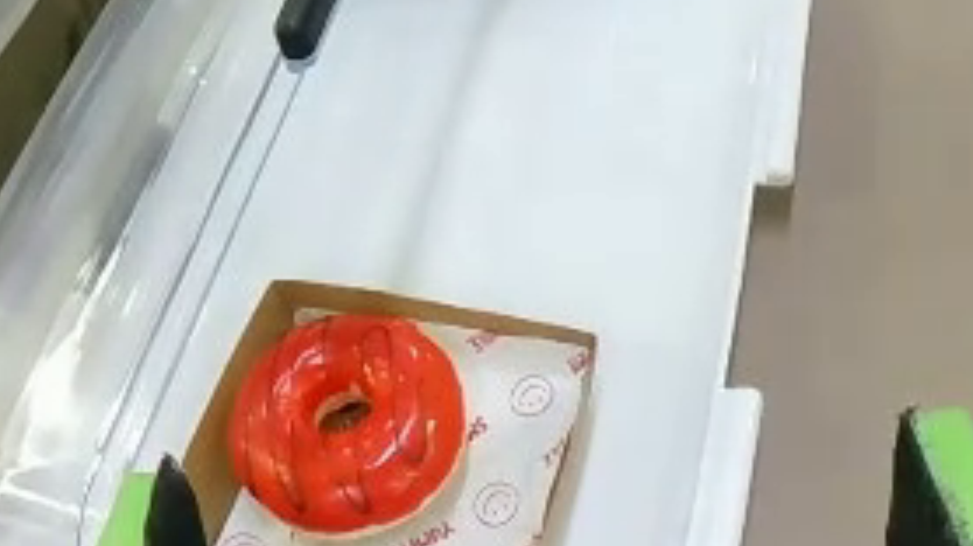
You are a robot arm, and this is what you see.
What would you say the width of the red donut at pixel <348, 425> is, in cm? Approximately 8.9 centimeters.
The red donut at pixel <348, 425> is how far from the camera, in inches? Somewhere near 18.6 inches.
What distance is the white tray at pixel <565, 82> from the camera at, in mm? Roughly 604 millimeters from the viewpoint.
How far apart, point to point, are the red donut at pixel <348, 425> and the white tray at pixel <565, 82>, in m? Approximately 0.209 meters.
